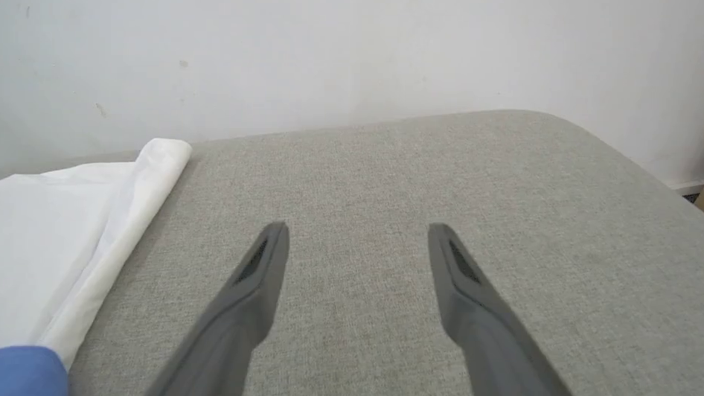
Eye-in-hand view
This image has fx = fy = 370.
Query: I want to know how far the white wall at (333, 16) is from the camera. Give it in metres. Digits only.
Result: 0.450
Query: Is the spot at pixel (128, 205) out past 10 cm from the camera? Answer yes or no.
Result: yes
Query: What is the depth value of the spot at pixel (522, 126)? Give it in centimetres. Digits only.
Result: 37.7
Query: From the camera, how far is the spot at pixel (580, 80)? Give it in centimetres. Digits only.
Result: 54.8
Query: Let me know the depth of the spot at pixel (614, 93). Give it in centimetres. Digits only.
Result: 56.9
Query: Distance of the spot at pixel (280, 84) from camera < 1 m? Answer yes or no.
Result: yes
